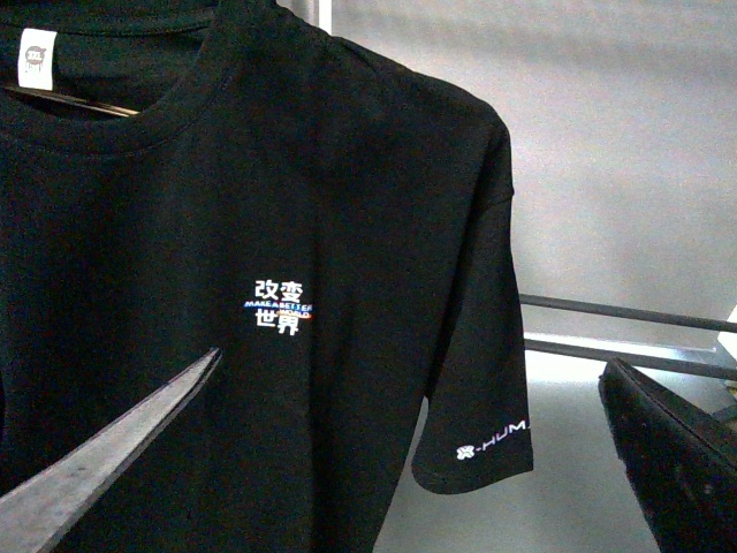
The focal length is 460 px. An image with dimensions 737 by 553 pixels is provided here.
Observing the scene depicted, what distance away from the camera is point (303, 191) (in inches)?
10.79

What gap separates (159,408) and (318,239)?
21.9cm

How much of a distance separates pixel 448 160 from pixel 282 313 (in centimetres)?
14.4

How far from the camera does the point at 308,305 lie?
0.31m

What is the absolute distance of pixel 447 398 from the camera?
1.126 ft

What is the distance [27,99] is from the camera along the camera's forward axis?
0.24 meters

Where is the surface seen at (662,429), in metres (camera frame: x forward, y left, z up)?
(0.080, -0.052, -0.026)

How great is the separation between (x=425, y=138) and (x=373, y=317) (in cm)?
12.5

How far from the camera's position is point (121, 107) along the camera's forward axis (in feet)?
0.83

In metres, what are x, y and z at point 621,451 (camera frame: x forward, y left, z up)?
(0.091, -0.051, -0.034)

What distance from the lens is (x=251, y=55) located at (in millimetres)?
234

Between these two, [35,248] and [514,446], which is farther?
[514,446]

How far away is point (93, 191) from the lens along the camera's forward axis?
0.23 metres

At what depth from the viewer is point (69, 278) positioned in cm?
25.1

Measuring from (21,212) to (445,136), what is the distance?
23.3cm

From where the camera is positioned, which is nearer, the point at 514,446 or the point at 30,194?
the point at 30,194

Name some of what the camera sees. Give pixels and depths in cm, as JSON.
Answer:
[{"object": "shirt", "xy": [289, 207], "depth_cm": 27.6}, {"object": "white characters", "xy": [282, 292], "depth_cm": 29.9}]
